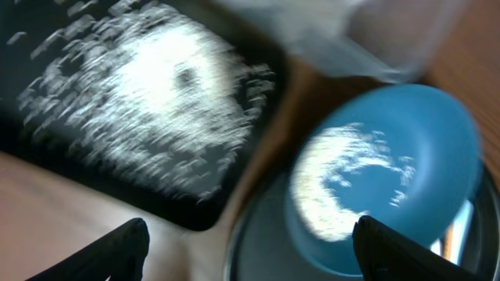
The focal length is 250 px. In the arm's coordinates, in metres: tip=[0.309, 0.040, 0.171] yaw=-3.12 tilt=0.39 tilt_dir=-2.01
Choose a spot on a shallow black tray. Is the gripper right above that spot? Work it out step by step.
Shallow black tray: pixel (35, 16)
Spot straight below the gripper: (221, 153)
Error right in the image ≈ -0.170 m
Error up in the image ≈ 0.131 m
Image right, in the arm's axes = (cos(yaw), sin(yaw)) = (cos(-3.12), sin(-3.12)) = (-1.000, -0.022)
Image up, in the arm's axes = (-sin(yaw), cos(yaw)) = (0.022, -1.000)
Move = error right × image right + error up × image up = -0.170 × (-1.000, -0.022) + 0.131 × (0.022, -1.000) = (0.173, -0.127) m
Target = tip + move = (0.309, 0.040) + (0.173, -0.127) = (0.482, -0.087) m
Distance to move = √(0.173² + (-0.127)²) = 0.215 m
Lined up (within 0.02 m)? 0.215 ≥ 0.02, so no
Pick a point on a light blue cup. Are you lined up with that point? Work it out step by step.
Light blue cup: pixel (412, 125)
Spot straight below the gripper: (221, 153)
Error right in the image ≈ 0.206 m
Error up in the image ≈ 0.033 m
Image right, in the arm's axes = (cos(yaw), sin(yaw)) = (cos(-3.12), sin(-3.12)) = (-1.000, -0.022)
Image up, in the arm's axes = (-sin(yaw), cos(yaw)) = (0.022, -1.000)
Move = error right × image right + error up × image up = 0.206 × (-1.000, -0.022) + 0.033 × (0.022, -1.000) = (-0.205, -0.038) m
Target = tip + move = (0.309, 0.040) + (-0.205, -0.038) = (0.104, 0.002) m
Distance to move = √((-0.205)² + (-0.038)²) = 0.208 m
Lined up (within 0.02 m)? 0.208 ≥ 0.02, so no
